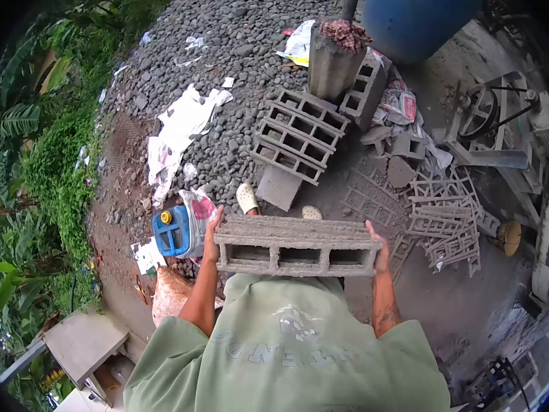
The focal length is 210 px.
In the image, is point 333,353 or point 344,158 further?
point 344,158

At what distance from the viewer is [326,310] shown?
0.374 meters

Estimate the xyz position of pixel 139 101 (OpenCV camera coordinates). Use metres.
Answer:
(-1.263, -1.002, 1.504)

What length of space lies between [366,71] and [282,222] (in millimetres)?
977

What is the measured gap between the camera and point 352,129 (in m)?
1.030

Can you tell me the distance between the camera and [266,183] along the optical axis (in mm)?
1147

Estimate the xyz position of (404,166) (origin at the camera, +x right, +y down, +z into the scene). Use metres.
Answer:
(0.722, -0.229, 1.000)

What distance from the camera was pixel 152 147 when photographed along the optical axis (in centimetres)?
143.0

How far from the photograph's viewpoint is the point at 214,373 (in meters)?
0.165

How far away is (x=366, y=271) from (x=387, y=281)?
0.075 meters

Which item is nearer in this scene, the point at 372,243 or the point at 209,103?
the point at 372,243

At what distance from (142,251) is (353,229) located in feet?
5.948

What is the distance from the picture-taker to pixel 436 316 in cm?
121.5

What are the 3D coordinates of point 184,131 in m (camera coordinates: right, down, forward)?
(-0.649, -0.542, 1.360)

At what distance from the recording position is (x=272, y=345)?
22.2cm

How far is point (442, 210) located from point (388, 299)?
31.48 inches

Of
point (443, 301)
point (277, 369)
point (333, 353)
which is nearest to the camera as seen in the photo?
point (277, 369)

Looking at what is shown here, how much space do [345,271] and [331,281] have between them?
0.440 ft

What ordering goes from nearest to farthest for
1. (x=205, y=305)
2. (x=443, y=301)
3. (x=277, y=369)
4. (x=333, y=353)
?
(x=277, y=369) < (x=333, y=353) < (x=205, y=305) < (x=443, y=301)

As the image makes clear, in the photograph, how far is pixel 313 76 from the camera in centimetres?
88.3

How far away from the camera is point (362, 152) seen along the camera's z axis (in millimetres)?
1119

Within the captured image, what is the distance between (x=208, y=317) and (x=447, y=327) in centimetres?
201.6

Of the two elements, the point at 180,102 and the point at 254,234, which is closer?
the point at 254,234
